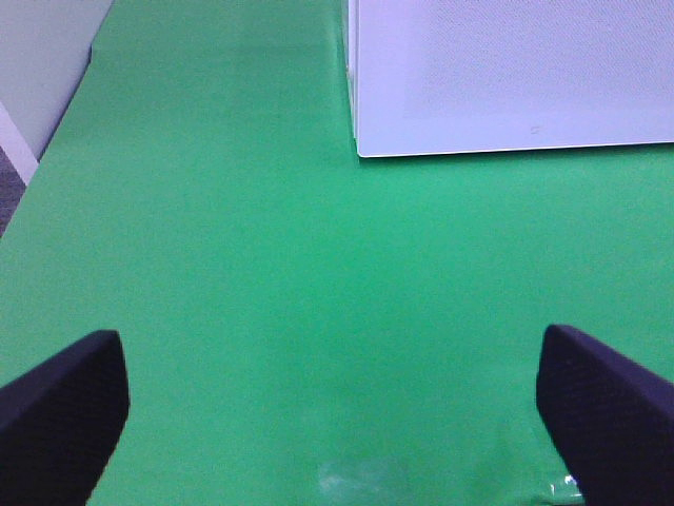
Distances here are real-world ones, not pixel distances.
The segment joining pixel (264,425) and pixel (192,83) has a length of 455 mm.
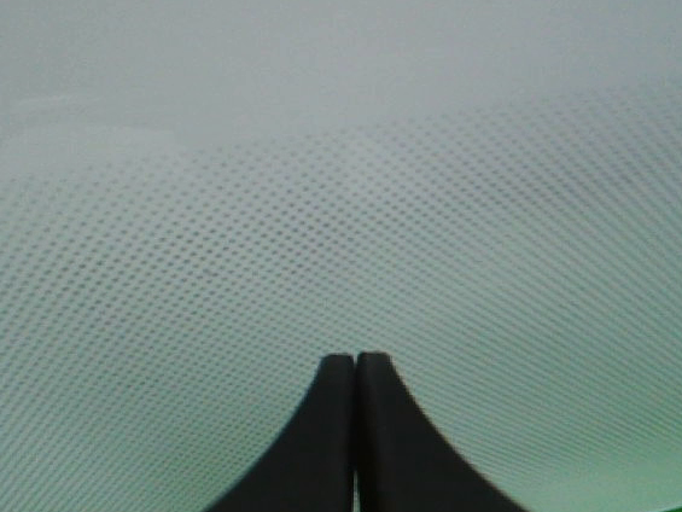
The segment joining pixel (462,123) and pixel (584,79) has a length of 58 mm.
